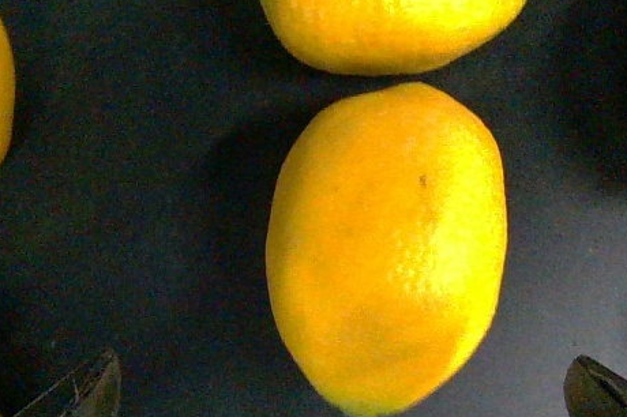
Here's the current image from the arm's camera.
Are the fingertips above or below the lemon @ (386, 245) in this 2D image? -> Below.
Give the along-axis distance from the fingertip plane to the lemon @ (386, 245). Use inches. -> 1.1in.
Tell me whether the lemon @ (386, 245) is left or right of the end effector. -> Right.
